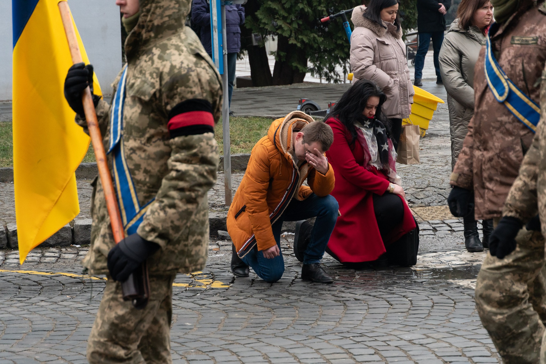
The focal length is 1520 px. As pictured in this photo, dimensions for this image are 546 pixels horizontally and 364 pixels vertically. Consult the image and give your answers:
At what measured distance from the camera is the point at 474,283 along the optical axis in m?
10.3

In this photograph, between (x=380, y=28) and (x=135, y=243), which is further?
(x=380, y=28)

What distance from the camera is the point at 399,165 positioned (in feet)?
59.8

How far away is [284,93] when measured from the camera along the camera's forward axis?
30.9 meters

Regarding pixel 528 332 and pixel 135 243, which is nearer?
pixel 135 243

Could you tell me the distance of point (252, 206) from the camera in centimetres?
1030

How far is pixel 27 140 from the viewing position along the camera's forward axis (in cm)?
679

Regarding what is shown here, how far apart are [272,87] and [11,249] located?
21.1 metres

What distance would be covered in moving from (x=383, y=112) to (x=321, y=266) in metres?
1.83

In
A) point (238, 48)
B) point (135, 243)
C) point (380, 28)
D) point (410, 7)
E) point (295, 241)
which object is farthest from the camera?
point (410, 7)

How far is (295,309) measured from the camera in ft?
30.9

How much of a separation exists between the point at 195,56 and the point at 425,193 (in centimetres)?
1067

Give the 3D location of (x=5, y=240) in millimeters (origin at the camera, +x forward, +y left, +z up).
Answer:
(12891, 2262, -493)

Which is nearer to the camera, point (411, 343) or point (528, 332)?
point (528, 332)

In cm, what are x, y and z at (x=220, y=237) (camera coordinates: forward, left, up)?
(1366, 47, -50)

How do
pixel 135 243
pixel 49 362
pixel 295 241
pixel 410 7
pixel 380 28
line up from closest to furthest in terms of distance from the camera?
pixel 135 243
pixel 49 362
pixel 295 241
pixel 380 28
pixel 410 7

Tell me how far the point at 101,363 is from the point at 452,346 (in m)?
3.17

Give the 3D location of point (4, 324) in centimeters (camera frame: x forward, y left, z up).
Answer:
(879, 155, -82)

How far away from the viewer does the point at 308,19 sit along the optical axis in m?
32.4

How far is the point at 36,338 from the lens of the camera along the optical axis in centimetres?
830

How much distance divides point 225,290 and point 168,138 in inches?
206

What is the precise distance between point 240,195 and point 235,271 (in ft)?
2.04

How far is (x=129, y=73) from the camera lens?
5.29m
